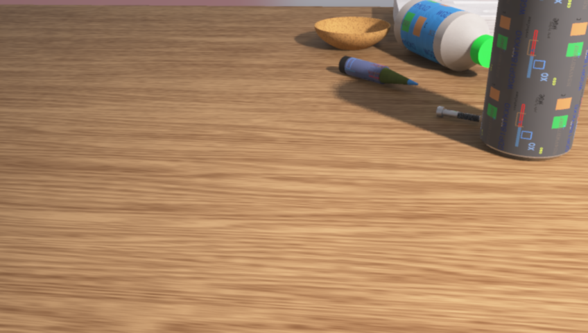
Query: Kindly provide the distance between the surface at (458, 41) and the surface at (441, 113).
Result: 0.126 m
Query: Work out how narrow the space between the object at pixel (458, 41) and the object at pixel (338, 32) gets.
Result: 0.011 m
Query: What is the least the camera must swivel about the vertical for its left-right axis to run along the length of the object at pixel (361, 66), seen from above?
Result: 48°
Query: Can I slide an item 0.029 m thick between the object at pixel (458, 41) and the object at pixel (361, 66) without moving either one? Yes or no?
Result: yes
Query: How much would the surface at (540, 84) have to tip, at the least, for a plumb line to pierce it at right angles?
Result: 90°
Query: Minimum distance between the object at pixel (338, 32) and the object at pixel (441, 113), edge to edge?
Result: 0.199 m
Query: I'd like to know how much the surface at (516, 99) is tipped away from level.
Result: 90°
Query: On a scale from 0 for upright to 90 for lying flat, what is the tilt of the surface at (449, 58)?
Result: 24°
